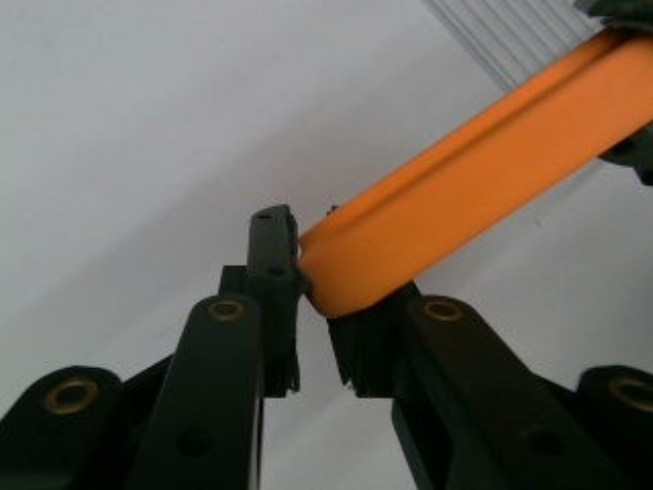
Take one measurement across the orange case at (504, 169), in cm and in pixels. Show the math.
Physical size ≈ 1.9 cm
Edges: (472, 120), (525, 200)
Size in pixels = sqrt((525 - 472)^2 + (200 - 120)^2) = 96 px
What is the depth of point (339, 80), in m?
0.241
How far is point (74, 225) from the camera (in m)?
0.216
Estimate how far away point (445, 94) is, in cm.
24.6
